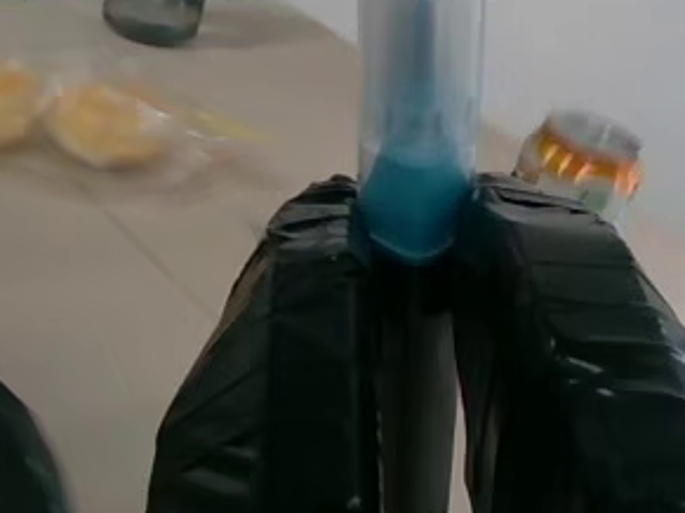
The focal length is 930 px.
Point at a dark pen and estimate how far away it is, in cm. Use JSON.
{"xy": [422, 74], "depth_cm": 8.3}
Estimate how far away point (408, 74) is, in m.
0.084
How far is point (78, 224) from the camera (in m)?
0.466
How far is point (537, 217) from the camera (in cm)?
8.1
